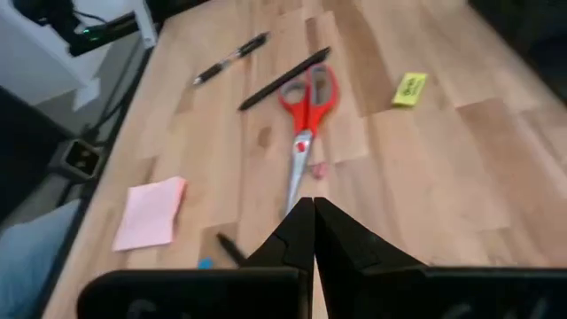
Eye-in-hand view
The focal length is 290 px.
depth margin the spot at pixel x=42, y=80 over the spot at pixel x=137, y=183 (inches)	82.1
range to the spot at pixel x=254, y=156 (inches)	12.7
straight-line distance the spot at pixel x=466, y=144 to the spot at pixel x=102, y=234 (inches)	15.7
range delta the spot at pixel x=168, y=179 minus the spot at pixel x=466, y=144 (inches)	4.1
